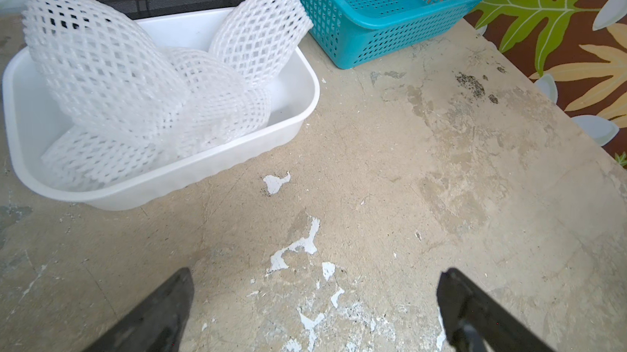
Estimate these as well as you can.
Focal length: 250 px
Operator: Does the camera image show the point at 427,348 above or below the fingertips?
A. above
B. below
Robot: B
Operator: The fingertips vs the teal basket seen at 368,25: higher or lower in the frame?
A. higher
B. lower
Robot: B
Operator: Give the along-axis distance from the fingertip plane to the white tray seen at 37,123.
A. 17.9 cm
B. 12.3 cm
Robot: B
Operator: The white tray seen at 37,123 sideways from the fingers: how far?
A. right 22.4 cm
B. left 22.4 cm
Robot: B
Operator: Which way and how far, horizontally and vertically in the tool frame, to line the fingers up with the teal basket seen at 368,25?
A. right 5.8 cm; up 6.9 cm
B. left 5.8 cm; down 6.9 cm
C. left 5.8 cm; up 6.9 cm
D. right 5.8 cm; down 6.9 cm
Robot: A
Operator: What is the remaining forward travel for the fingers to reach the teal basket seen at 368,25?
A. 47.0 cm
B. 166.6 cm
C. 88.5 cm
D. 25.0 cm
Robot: D
